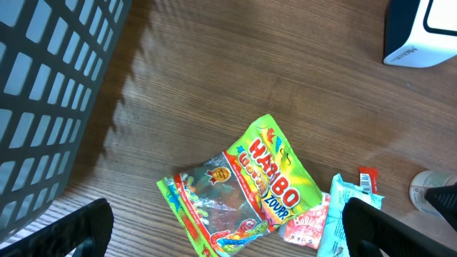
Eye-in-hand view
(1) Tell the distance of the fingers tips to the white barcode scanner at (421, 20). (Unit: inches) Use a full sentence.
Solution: The gap from the gripper tips to the white barcode scanner at (421, 20) is around 14.5 in.
